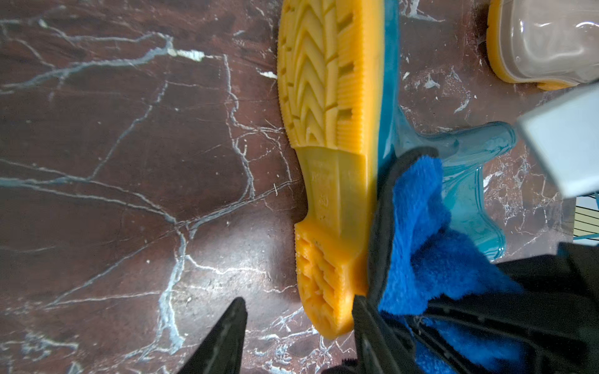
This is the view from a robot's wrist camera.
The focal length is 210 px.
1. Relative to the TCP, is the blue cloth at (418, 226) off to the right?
Yes.
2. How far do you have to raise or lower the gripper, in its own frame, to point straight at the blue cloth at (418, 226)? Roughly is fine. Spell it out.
Up by two centimetres.
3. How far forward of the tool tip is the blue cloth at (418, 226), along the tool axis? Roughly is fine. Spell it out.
Three centimetres.
